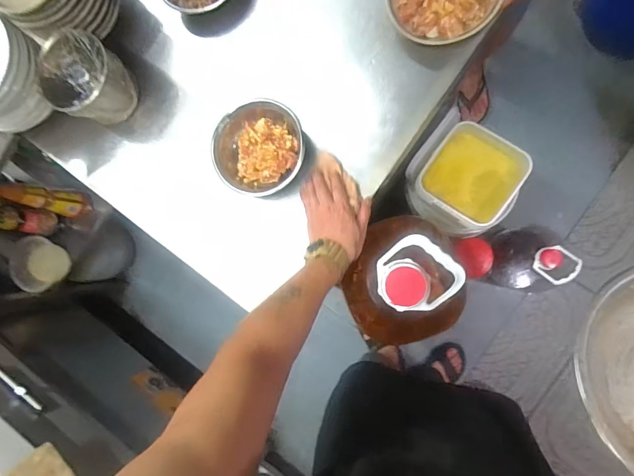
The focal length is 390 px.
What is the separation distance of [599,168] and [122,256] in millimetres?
1791

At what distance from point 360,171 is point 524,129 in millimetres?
672

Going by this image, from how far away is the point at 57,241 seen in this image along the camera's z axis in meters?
1.20

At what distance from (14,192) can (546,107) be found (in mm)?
1728

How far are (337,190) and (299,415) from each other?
1.03 meters

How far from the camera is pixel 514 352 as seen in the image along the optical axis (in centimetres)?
137.4

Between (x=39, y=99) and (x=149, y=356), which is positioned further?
(x=149, y=356)

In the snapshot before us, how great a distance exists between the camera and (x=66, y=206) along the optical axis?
3.761 feet

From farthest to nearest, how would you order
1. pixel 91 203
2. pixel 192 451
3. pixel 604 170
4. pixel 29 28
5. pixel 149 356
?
pixel 149 356
pixel 604 170
pixel 91 203
pixel 29 28
pixel 192 451

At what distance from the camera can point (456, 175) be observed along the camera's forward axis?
1.00m

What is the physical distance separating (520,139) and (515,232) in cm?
56.8

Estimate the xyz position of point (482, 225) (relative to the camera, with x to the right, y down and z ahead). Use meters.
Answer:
(0.380, -0.029, 0.891)

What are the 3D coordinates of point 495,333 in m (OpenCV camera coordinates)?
(0.641, 0.342, 1.395)

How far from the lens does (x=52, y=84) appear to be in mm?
738

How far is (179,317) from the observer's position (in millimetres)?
1658

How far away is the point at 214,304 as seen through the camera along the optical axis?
5.606 ft

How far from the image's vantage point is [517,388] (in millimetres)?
1348

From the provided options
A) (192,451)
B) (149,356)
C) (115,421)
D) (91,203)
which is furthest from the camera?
(149,356)

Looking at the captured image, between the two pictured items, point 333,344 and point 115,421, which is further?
point 333,344

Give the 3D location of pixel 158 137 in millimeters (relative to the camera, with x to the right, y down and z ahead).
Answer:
(-326, -207, 799)

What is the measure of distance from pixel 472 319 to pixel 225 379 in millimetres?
1223

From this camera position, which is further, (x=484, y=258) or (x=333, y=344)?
(x=333, y=344)

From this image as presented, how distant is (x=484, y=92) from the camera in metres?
1.40
